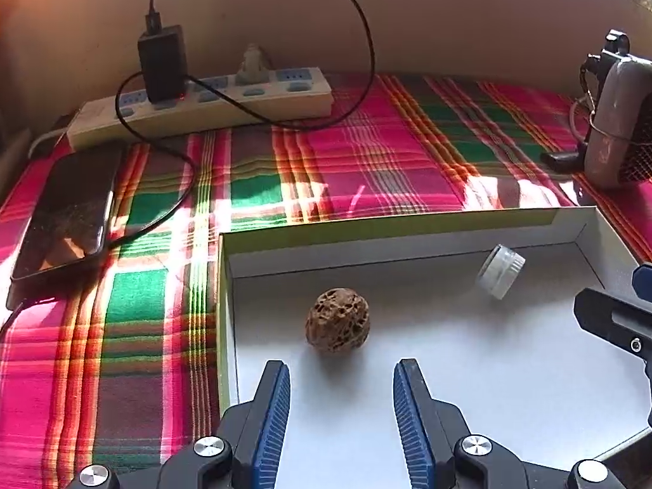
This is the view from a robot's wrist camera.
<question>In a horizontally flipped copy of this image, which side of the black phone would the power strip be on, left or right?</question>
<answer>left</answer>
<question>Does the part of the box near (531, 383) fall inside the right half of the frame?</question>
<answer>yes</answer>
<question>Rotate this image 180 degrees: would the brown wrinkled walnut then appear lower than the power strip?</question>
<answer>no</answer>
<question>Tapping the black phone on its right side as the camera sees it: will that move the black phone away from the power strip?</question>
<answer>yes</answer>
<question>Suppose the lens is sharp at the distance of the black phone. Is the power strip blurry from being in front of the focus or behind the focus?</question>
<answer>behind the focus</answer>
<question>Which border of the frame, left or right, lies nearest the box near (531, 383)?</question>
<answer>right</answer>
